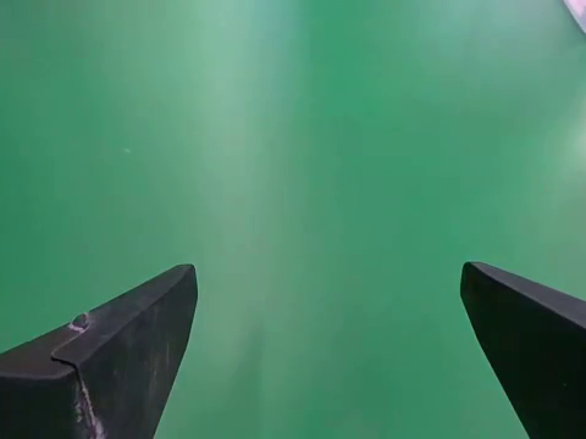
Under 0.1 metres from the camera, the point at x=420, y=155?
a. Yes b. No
b. No
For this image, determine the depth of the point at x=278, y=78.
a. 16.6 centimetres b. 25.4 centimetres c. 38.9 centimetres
b. 25.4 centimetres
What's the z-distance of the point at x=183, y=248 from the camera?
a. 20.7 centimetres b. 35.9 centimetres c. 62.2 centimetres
a. 20.7 centimetres
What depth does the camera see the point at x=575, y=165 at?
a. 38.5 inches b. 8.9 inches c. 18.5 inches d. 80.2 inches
b. 8.9 inches
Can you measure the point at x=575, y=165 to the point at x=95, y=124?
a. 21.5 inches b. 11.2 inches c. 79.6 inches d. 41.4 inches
b. 11.2 inches
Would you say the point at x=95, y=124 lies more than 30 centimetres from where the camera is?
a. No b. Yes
a. No
